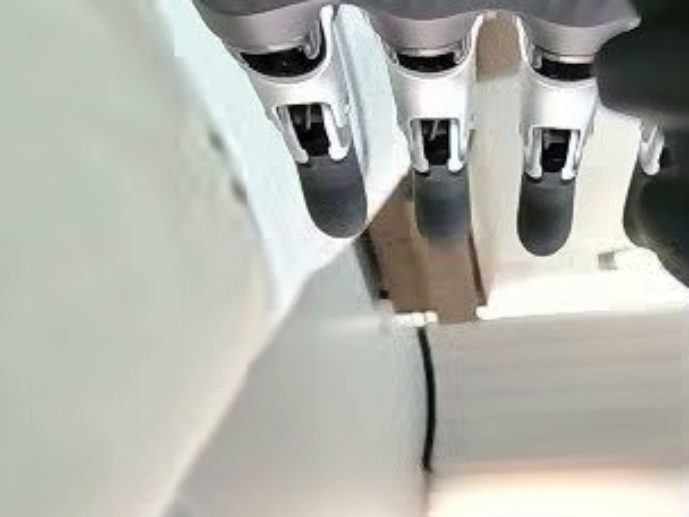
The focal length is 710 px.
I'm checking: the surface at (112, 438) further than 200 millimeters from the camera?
Yes
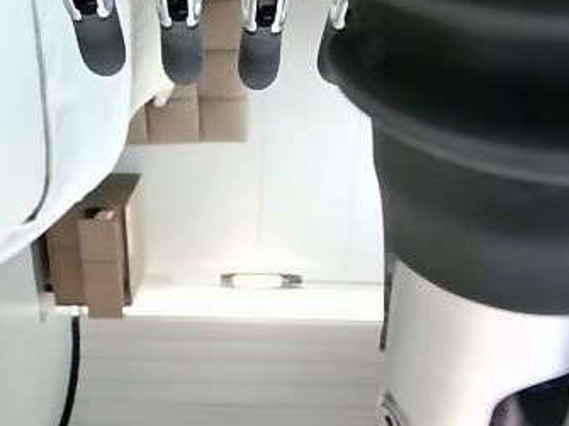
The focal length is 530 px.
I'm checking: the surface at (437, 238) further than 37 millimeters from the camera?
Yes
